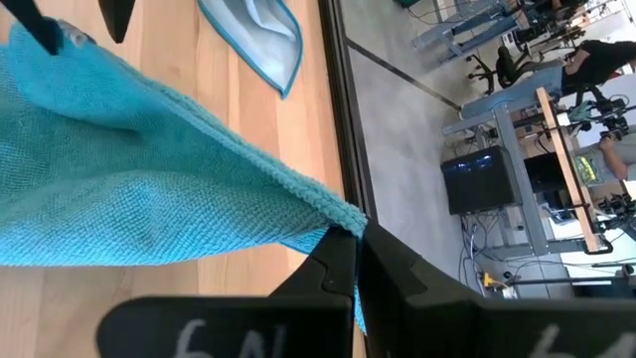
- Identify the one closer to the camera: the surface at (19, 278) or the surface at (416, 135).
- The surface at (19, 278) is nearer.
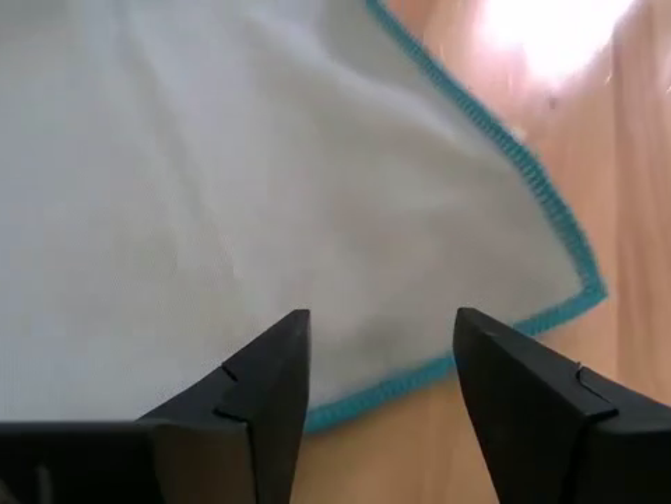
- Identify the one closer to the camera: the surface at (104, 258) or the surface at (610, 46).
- The surface at (104, 258) is nearer.
